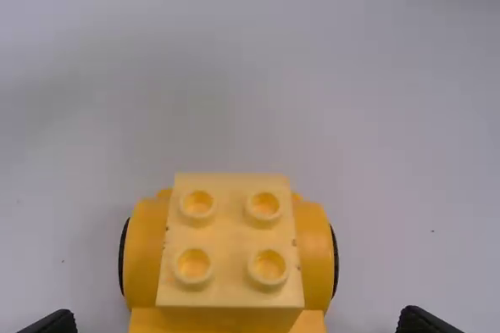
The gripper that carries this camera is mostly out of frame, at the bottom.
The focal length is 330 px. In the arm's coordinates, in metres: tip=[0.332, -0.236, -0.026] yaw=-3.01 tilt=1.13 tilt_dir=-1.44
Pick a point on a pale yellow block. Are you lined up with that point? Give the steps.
Pale yellow block: pixel (230, 241)
Spot straight below the gripper: (237, 326)
Error right in the picture ≈ -0.001 m
Error up in the picture ≈ 0.011 m
Picture right, in the arm's axes = (cos(yaw), sin(yaw)) = (cos(-3.01), sin(-3.01)) = (-0.991, -0.131)
Picture up, in the arm's axes = (-sin(yaw), cos(yaw)) = (0.131, -0.991)
Move = error right * picture right + error up * picture up = -0.001 * (-0.991, -0.131) + 0.011 * (0.131, -0.991) = (0.002, -0.011) m
Goal = tip + move = (0.332, -0.236) + (0.002, -0.011) = (0.334, -0.247) m
Length of the move = sqrt(0.002^2 + (-0.011)^2) = 0.011 m
Lined up (within 0.02 m)? 0.011 < 0.02, so yes
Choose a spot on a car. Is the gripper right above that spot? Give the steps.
Car: pixel (227, 320)
Spot straight below the gripper: (237, 326)
Error right in the picture ≈ -0.002 m
Error up in the picture ≈ -0.005 m
Picture right, in the arm's axes = (cos(yaw), sin(yaw)) = (cos(-3.01), sin(-3.01)) = (-0.991, -0.131)
Picture up, in the arm's axes = (-sin(yaw), cos(yaw)) = (0.131, -0.991)
Move = error right * picture right + error up * picture up = -0.002 * (-0.991, -0.131) + (-0.005) * (0.131, -0.991) = (0.001, 0.005) m
Goal = tip + move = (0.332, -0.236) + (0.001, 0.005) = (0.333, -0.231) m
Length of the move = sqrt(0.001^2 + 0.005^2) = 0.005 m
Lined up (within 0.02 m)? 0.005 < 0.02, so yes
